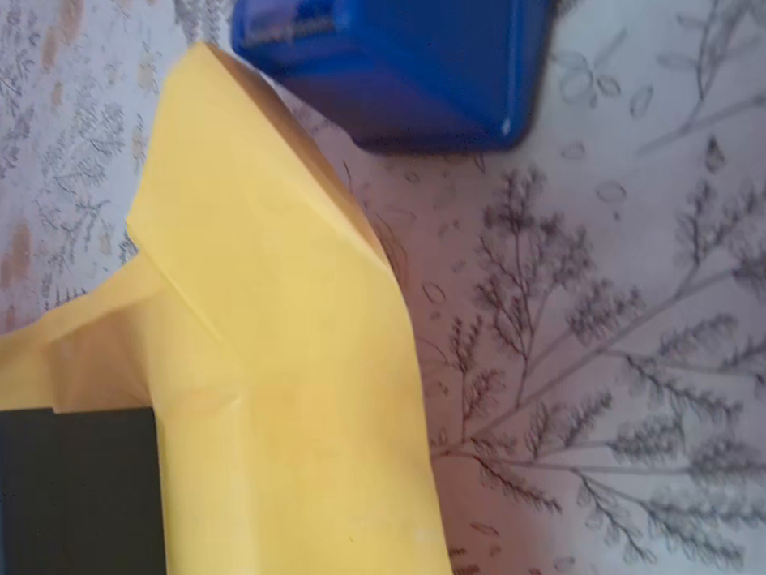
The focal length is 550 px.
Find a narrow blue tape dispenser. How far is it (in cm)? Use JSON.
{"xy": [400, 36], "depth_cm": 11.6}
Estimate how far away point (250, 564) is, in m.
0.237
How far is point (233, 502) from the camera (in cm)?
24.6
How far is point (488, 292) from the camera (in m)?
0.162
